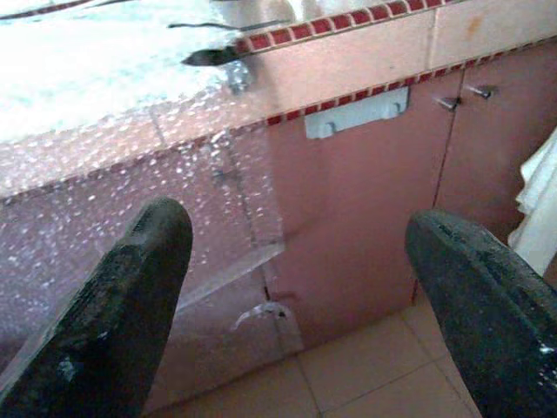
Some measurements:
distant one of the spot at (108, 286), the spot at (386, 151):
the spot at (386, 151)
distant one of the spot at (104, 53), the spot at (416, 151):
the spot at (416, 151)
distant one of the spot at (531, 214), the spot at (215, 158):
the spot at (531, 214)
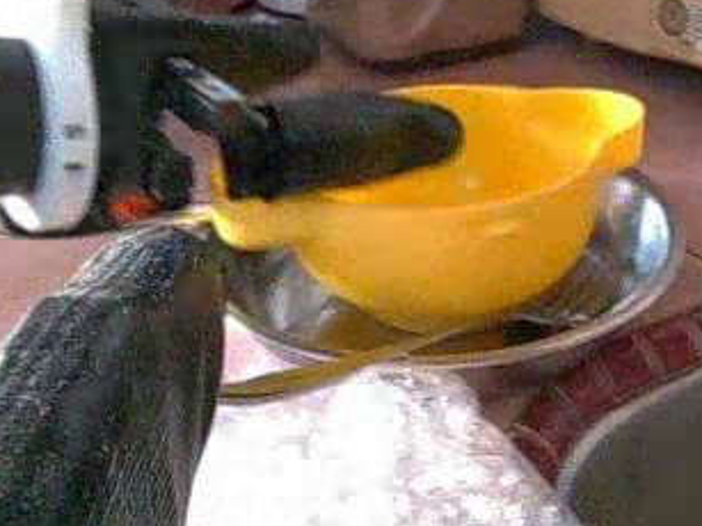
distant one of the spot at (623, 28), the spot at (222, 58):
the spot at (623, 28)
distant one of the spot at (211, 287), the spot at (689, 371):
the spot at (689, 371)
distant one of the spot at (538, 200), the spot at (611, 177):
the spot at (611, 177)
